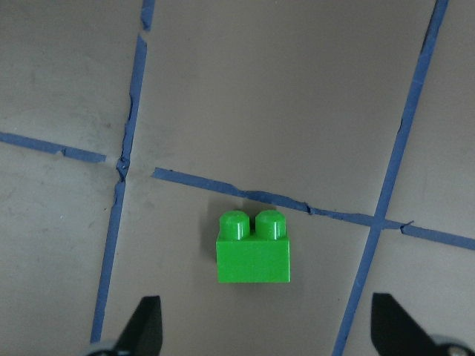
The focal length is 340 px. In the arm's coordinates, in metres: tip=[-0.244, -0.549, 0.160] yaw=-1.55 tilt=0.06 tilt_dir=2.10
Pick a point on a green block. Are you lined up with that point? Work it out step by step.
Green block: pixel (249, 256)
Going straight down, the gripper lands at: (262, 227)
Offset right in the picture ≈ -0.012 m
Offset up in the picture ≈ -0.025 m
Picture right, in the arm's axes = (cos(yaw), sin(yaw)) = (cos(-1.55), sin(-1.55)) = (0.021, -1.000)
Picture up, in the arm's axes = (-sin(yaw), cos(yaw)) = (1.000, 0.021)
Move = offset right · picture right + offset up · picture up = -0.012 · (0.021, -1.000) + (-0.025) · (1.000, 0.021) = (-0.025, 0.011) m
Target = tip + move = (-0.244, -0.549) + (-0.025, 0.011) = (-0.269, -0.538) m
Distance to move = √((-0.025)² + 0.011²) = 0.027 m
Lined up (within 0.02 m)? 0.027 ≥ 0.02, so no
